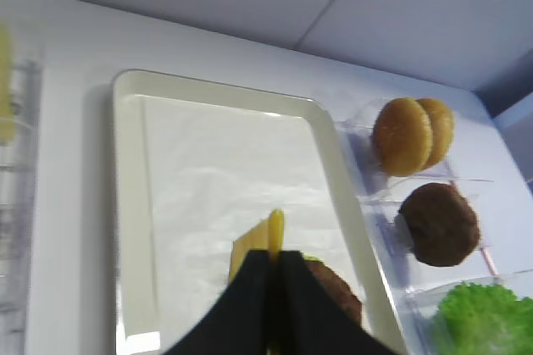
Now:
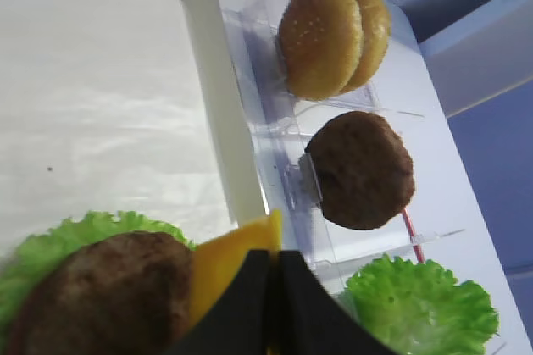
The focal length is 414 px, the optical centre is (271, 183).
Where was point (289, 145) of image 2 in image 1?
[386, 209]
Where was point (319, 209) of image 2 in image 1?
[412, 254]
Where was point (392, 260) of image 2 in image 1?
[468, 285]
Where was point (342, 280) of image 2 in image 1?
[434, 305]
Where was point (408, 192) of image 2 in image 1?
[475, 236]
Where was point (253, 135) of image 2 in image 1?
[361, 203]
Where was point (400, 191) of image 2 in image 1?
[469, 236]
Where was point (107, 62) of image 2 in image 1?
[273, 166]
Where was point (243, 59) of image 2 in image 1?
[349, 153]
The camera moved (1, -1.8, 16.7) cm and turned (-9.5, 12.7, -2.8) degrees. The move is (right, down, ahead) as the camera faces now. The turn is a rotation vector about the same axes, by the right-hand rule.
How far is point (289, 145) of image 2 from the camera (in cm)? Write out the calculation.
Same point in image 1: (386, 209)
Lens distortion: small
With the camera's turn undone = (386, 209) rotated by (9.5, -12.7, 2.8) degrees = (292, 143)
Parallax in x = 292 - 289 = 3 px, too small to triangulate
Depth ≈ 35.9 cm
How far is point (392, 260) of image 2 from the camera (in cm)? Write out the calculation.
Same point in image 1: (468, 285)
Lens distortion: small
With the camera's turn undone = (468, 285) rotated by (9.5, -12.7, 2.8) degrees = (358, 216)
Parallax in y = 216 - 260 = -44 px
Pixels from centre = 216 - 183 = 33 px
Depth = (focal length · move down - pixels from centre · move ahead) / parallax = (414 · (-1.8) - 33 · 16.7) / (-44) = (-745.2 - 551.1) / (-44) = -1296.3 / (-44) = 29.5 cm
